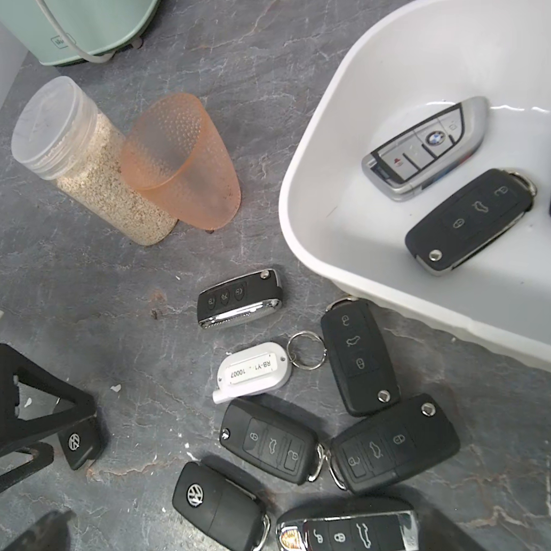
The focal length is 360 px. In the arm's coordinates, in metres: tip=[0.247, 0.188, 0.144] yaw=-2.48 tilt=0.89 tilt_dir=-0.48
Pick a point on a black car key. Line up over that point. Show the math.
Black car key: pixel (487, 206)
Going straight down, the gripper lands at: (346, 481)
Offset right in the picture ~ 0.090 m
Offset up in the picture ~ 0.137 m
Picture right, in the arm's axes = (cos(yaw), sin(yaw)) = (cos(-2.48), sin(-2.48)) = (-0.789, -0.614)
Picture up, in the arm's axes = (-sin(yaw), cos(yaw)) = (0.614, -0.789)
Move = offset right * picture right + offset up * picture up = 0.090 * (-0.789, -0.614) + 0.137 * (0.614, -0.789) = (0.013, -0.163) m
Goal = tip + move = (0.247, 0.188) + (0.013, -0.163) = (0.260, 0.025) m
Distance to move = sqrt(0.013**2 + (-0.163)**2) = 0.164 m
Lined up before moving (within 0.02 m)? 0.164 >= 0.02, so no
